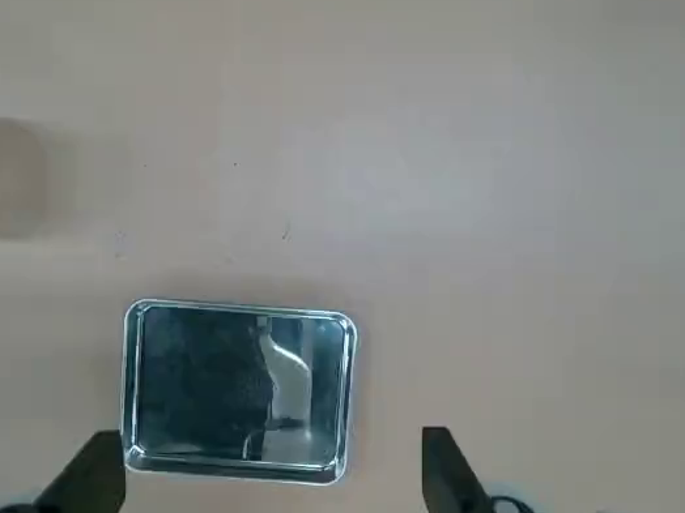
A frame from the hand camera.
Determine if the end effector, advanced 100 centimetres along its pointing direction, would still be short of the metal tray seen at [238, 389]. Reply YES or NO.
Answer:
NO
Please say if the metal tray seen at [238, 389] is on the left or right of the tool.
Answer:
left
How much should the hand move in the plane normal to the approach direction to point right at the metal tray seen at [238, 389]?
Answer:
7.0 centimetres left, 15.2 centimetres down
